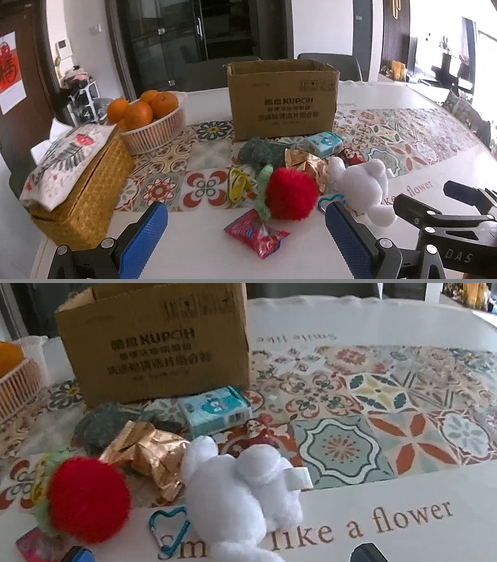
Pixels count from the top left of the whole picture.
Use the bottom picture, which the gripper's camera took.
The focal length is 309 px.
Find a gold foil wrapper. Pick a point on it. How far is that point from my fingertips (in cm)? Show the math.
Where the fingertips would meet: pixel (223, 542), depth ≈ 12.9 cm
Gold foil wrapper: pixel (147, 454), depth ≈ 27.8 cm
Ahead = object depth - fingertip depth = 27.8 - 12.9 = 14.9 cm
Right of the fingertips ≈ -6.9 cm
Down from the fingertips ≈ -4.0 cm
Total distance = √(ahead² + right² + down²) = √(14.9² + (-6.9)² + (-4.0)²) = 16.9 cm
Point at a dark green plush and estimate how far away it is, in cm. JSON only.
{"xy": [101, 427], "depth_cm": 33.7}
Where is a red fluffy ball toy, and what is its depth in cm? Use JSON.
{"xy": [89, 498], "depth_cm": 22.3}
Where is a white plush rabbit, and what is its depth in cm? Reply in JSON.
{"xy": [247, 510], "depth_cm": 21.3}
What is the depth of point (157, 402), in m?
0.40
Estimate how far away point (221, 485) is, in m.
0.22
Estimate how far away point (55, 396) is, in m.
0.47
